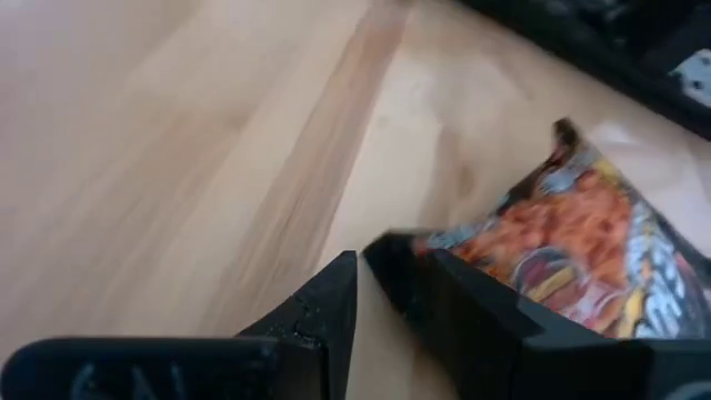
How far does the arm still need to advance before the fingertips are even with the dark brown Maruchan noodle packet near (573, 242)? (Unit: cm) Around 1.4 cm to go.
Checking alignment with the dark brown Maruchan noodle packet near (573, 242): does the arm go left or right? For the dark brown Maruchan noodle packet near (573, 242), it's right.
